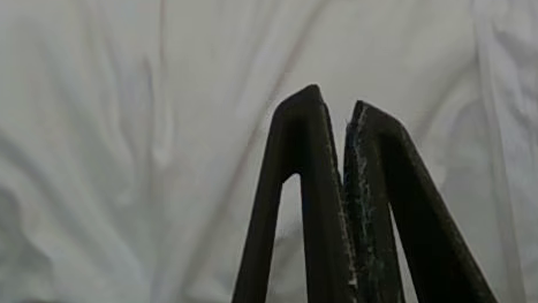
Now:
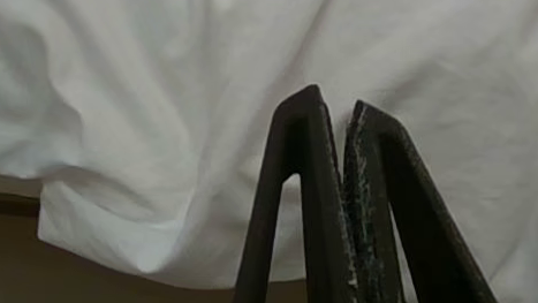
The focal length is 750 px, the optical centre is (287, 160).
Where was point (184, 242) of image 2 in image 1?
out of view
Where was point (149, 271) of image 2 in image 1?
out of view
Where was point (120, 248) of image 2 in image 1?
out of view
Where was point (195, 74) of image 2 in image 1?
[143, 217]
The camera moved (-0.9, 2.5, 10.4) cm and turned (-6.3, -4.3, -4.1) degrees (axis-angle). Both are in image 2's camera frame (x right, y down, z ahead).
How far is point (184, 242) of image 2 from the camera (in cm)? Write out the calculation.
Same point in image 1: out of view, so can't triangulate
Depth ~ 42.9 cm
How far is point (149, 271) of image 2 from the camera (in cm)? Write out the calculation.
Same point in image 1: out of view, so can't triangulate
Depth ~ 43.6 cm
